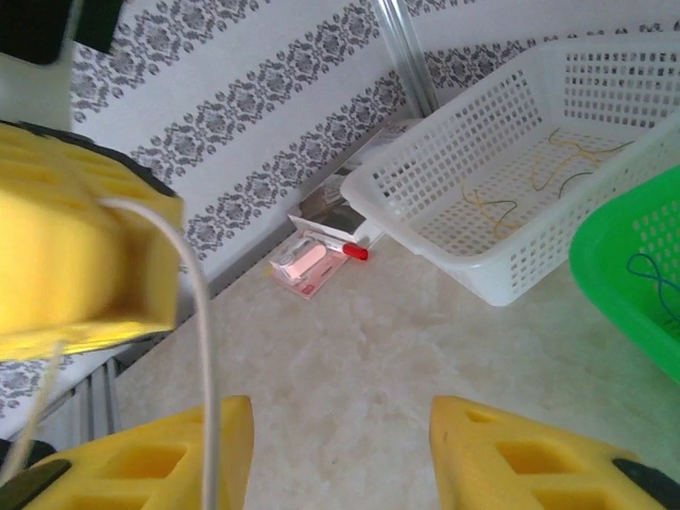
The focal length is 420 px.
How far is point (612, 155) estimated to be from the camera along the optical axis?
1.546ft

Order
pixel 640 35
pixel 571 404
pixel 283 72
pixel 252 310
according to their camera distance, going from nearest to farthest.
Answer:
pixel 571 404
pixel 640 35
pixel 252 310
pixel 283 72

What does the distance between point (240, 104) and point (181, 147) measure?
0.115 m

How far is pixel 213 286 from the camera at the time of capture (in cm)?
71.4

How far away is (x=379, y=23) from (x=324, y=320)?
1.781ft

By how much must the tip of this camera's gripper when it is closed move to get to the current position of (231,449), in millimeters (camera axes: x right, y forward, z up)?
(-20, -19, 1)

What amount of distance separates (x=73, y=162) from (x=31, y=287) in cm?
4.3

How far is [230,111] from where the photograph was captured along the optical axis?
655 millimetres

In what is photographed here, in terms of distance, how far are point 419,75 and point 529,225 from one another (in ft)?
1.834

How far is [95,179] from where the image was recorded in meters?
0.093

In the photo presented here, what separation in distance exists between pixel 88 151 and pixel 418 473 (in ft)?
1.045

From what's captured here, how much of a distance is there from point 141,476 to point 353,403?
1.148 feet

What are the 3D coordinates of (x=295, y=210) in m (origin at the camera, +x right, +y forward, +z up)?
(-0.071, 0.671, 0.078)

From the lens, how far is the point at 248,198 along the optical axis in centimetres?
71.7

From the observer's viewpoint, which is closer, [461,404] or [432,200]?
[461,404]

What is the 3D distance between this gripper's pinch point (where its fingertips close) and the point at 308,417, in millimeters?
345

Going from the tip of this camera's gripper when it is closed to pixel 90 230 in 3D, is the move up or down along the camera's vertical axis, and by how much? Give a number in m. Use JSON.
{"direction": "up", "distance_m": 0.040}

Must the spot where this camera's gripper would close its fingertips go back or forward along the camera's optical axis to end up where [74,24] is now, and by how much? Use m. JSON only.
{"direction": "forward", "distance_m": 0.033}

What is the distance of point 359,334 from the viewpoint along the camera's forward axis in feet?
1.528

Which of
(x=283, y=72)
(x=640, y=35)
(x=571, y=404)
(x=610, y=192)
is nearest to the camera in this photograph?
(x=571, y=404)

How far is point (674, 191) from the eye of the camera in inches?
11.62

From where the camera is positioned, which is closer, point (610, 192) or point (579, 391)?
point (579, 391)

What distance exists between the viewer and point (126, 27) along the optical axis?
1.815 feet

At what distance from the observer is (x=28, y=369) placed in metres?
0.625

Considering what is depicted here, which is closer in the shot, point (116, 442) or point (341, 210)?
point (116, 442)

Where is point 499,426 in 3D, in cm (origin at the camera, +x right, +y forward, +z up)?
(2.9, 7.4, -3.0)

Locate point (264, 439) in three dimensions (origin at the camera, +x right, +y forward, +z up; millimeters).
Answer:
(-77, 419, -181)
